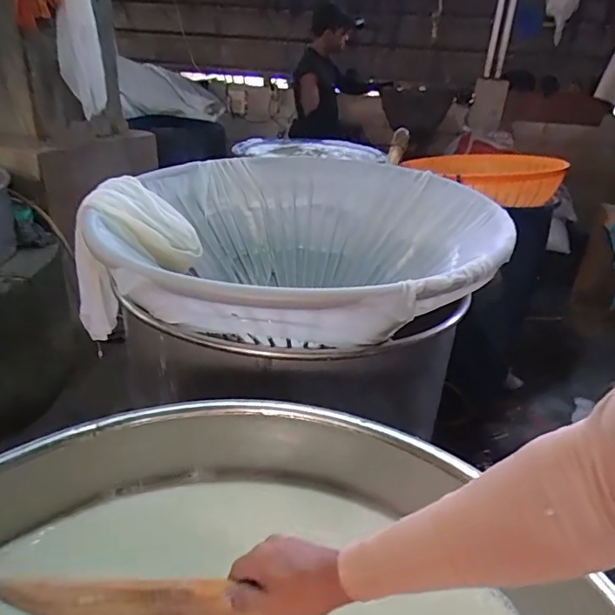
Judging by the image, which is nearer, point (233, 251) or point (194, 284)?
point (194, 284)

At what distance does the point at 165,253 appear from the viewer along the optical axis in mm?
1159

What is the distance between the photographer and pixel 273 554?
48.3 centimetres

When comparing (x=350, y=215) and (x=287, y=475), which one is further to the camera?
(x=350, y=215)

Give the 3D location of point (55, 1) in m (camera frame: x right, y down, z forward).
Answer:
(-0.847, -1.029, 1.684)

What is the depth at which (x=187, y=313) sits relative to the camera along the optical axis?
0.823m

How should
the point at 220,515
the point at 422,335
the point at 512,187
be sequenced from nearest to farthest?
the point at 220,515
the point at 422,335
the point at 512,187

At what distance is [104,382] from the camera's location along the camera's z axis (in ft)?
6.634

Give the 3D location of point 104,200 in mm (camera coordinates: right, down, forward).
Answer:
(-419, -221, 1036)

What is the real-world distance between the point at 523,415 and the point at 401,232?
1.072 m

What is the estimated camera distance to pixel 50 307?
1.772 m

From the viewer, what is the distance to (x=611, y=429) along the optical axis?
33.4cm

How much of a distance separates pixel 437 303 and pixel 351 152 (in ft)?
4.007

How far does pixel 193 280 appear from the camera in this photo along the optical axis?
2.481 feet

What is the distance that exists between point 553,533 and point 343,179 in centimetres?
123.6

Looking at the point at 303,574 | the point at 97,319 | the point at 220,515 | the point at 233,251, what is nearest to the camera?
the point at 303,574

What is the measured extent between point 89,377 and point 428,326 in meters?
1.532

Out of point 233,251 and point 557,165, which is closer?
point 233,251

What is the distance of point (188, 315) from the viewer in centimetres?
82.9

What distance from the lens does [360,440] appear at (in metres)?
0.725

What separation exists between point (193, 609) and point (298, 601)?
4.97 inches

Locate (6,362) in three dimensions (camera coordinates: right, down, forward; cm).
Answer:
(-98.5, 18.1, 163.9)

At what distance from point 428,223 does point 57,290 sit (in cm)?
130.9
